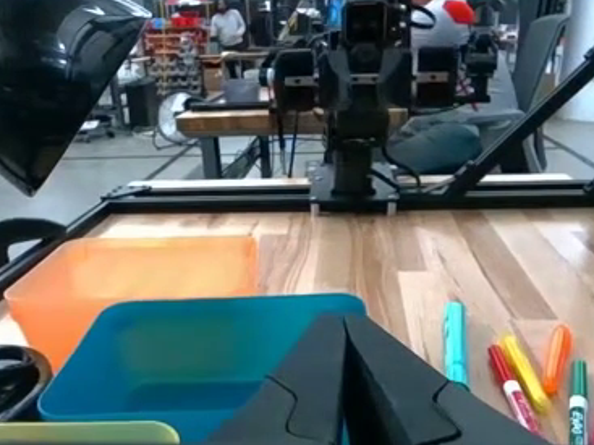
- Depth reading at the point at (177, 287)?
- 51.1 cm
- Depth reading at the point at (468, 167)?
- 75.2 cm
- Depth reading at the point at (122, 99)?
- 464.9 cm
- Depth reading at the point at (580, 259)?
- 58.4 cm
